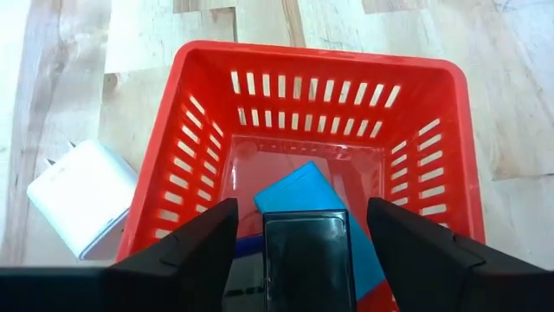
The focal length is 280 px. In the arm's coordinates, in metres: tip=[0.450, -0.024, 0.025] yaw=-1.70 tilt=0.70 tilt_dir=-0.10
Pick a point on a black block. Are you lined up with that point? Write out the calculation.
Black block: pixel (307, 252)
Spot straight below the gripper: (305, 207)
Offset right in the picture ≈ 0.000 m
Offset up in the picture ≈ -0.017 m
Picture right, in the arm's axes = (cos(yaw), sin(yaw)) = (cos(-1.70), sin(-1.70)) = (-0.129, -0.992)
Picture up, in the arm's axes = (-sin(yaw), cos(yaw)) = (0.992, -0.129)
Move = offset right × picture right + offset up × picture up = 0.000 × (-0.129, -0.992) + (-0.017) × (0.992, -0.129) = (-0.017, 0.002) m
Target = tip + move = (0.450, -0.024) + (-0.017, 0.002) = (0.433, -0.022) m
Distance to move = √((-0.017)² + 0.002²) = 0.017 m
Lined up (within 0.02 m)? 0.017 < 0.02, so yes
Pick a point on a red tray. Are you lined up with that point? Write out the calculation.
Red tray: pixel (174, 156)
Spot straight below the gripper: (305, 207)
Offset right in the picture ≈ -0.050 m
Offset up in the picture ≈ 0.018 m
Picture right, in the arm's axes = (cos(yaw), sin(yaw)) = (cos(-1.70), sin(-1.70)) = (-0.129, -0.992)
Picture up, in the arm's axes = (-sin(yaw), cos(yaw)) = (0.992, -0.129)
Move = offset right × picture right + offset up × picture up = -0.050 × (-0.129, -0.992) + 0.018 × (0.992, -0.129) = (0.024, 0.047) m
Target = tip + move = (0.450, -0.024) + (0.024, 0.047) = (0.474, 0.023) m
Distance to move = √(0.024² + 0.047²) = 0.053 m
Lined up (within 0.02 m)? 0.053 ≥ 0.02, so no
